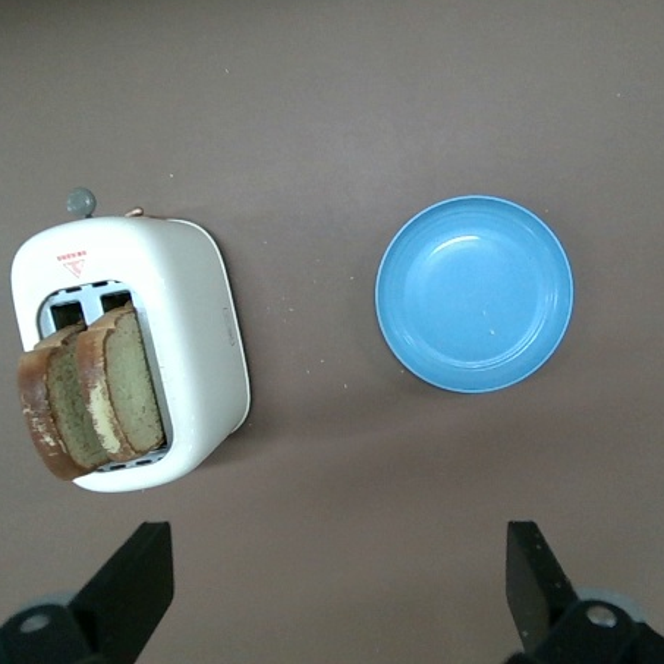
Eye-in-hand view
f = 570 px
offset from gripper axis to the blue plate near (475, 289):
111mm to the right, then 55mm up
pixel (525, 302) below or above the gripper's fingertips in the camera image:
above
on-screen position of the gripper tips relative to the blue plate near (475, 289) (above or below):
below
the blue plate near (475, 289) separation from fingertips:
448mm
